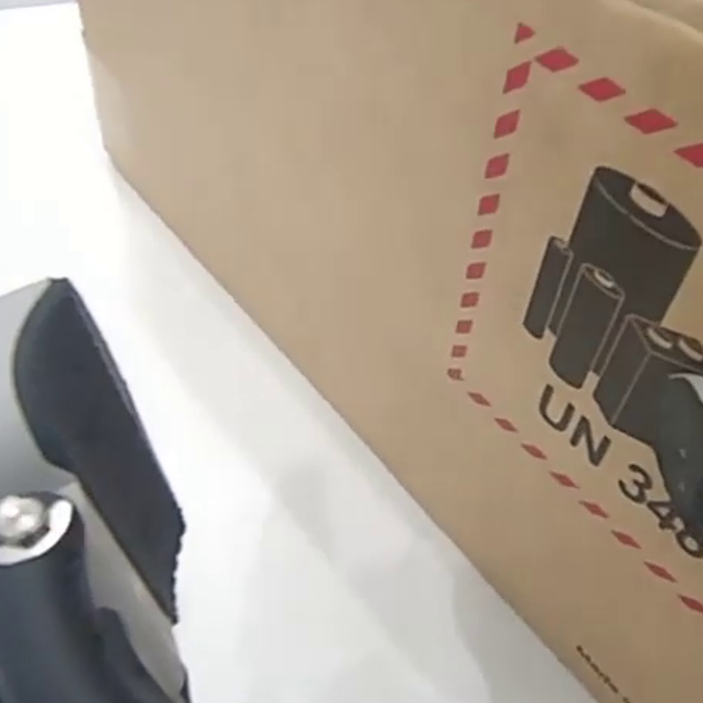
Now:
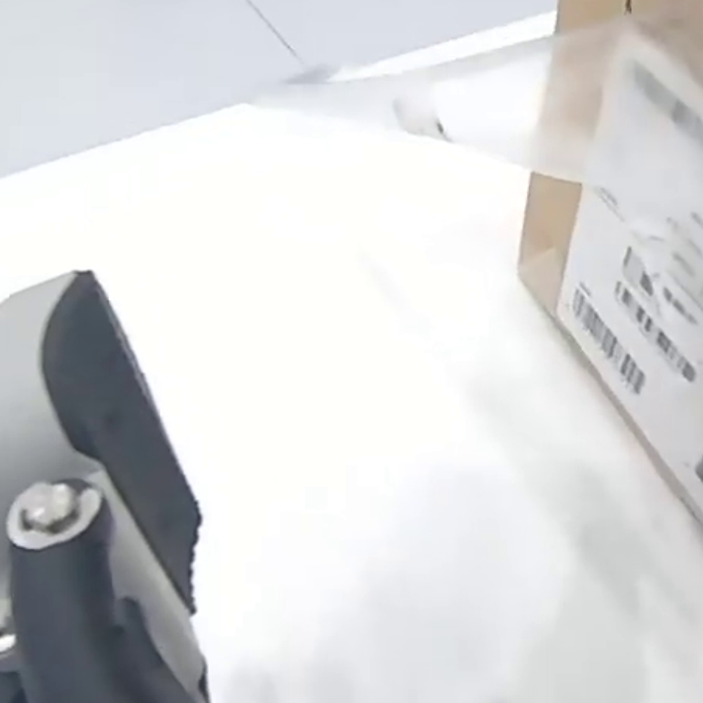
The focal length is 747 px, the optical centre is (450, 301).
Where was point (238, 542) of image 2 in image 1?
[46, 225]
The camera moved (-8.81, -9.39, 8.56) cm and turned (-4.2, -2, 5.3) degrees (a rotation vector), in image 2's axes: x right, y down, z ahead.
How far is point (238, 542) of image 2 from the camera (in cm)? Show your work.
Same point in image 1: (46, 225)
Lens distortion: too large to triangulate
Depth by eye ~ 18.3 cm
